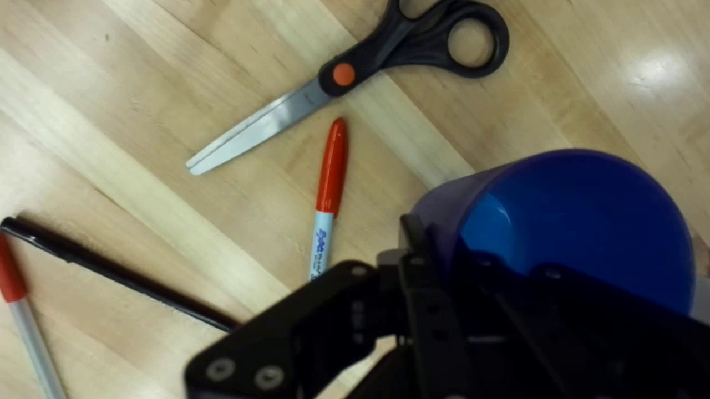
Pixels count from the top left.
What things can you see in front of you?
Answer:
I can see a pair of scissors, two red-capped markers, a thin black stick-like object and a blue cup on a wooden surface, along with my gripper.
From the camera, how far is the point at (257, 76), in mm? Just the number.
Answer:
216
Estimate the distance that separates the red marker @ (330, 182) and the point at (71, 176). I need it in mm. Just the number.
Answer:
141
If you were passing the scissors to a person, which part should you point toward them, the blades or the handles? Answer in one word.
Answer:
Handles
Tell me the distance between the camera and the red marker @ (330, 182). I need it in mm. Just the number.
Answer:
226
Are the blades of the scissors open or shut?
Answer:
The blades of the scissors are shut.
